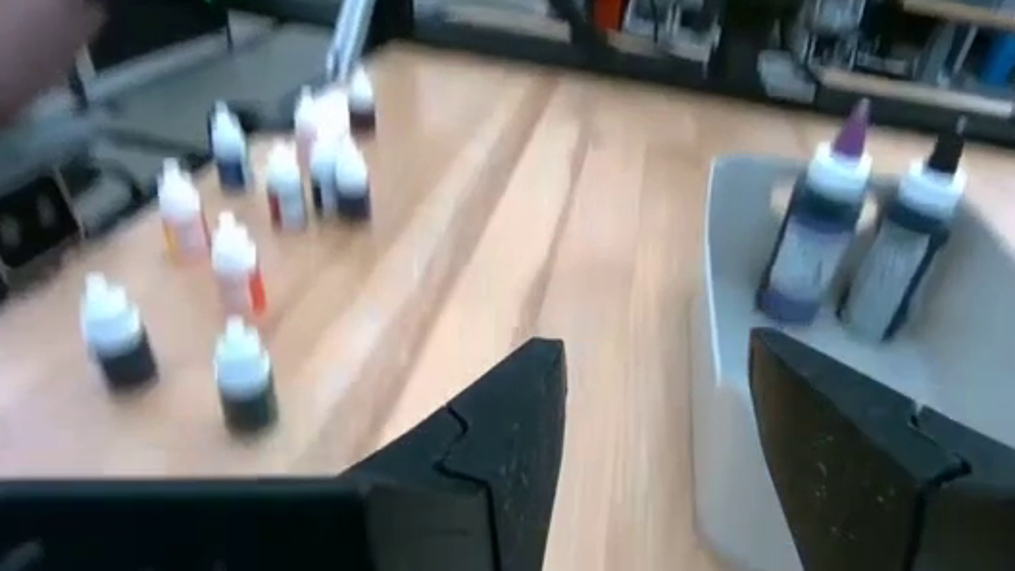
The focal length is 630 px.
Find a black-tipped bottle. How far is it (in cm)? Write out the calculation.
Location: (923, 210)
Edges: (882, 213), (942, 243)
Apparent size = √((942 − 882)² + (243 − 213)²) = 67 px
True size ≈ 3.2 cm
Depth = focal length × true size ÷ apparent size = 630 × 3.2 ÷ 67 = 30.1 cm
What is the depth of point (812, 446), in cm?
8.0
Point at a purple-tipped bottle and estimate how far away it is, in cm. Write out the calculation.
Location: (833, 183)
Edges: (791, 200), (857, 222)
Apparent size = √((857 − 791)² + (222 − 200)²) = 70 px
True size ≈ 3.3 cm
Depth = focal length × true size ÷ apparent size = 630 × 3.3 ÷ 70 = 29.7 cm
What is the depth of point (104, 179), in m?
0.342
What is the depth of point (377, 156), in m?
0.443
